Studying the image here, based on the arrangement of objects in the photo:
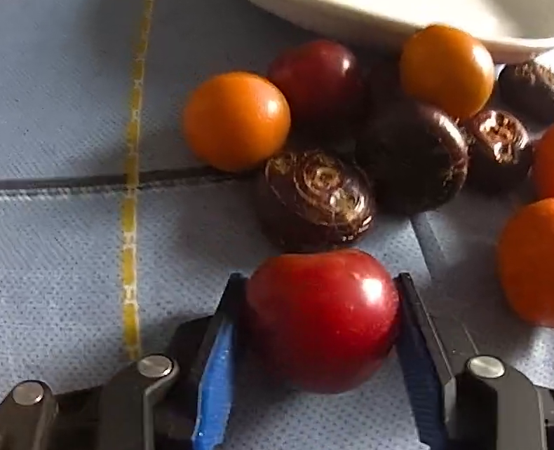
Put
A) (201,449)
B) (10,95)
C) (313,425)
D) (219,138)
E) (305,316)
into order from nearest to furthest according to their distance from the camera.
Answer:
1. (201,449)
2. (305,316)
3. (313,425)
4. (219,138)
5. (10,95)

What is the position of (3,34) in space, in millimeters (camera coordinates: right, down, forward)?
(-167, -107, 201)

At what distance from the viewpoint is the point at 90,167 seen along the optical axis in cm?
15.9

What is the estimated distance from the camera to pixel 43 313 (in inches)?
4.93

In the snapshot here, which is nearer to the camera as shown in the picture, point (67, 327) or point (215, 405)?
point (215, 405)

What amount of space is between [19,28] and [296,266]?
228 millimetres

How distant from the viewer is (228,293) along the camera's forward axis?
11.3 cm

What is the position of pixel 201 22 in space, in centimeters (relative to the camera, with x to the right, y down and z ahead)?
(-4.4, -11.0, 21.6)

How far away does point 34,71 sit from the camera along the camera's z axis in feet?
0.610

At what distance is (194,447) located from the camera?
6.9 cm

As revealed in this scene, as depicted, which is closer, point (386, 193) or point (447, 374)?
point (447, 374)

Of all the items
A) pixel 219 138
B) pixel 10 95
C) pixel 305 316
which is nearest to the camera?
pixel 305 316

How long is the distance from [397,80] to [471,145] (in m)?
0.041

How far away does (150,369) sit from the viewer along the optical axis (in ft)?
0.268

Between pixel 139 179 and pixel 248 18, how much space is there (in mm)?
123

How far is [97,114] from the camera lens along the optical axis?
0.174 metres

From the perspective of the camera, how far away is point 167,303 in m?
0.133

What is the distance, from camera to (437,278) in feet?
0.477

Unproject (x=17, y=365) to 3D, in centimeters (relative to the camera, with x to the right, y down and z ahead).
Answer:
(-8.3, 4.6, 11.5)

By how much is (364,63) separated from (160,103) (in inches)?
3.66

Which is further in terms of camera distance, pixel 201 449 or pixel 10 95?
pixel 10 95

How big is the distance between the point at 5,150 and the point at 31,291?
0.070m

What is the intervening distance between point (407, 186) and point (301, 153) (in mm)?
39
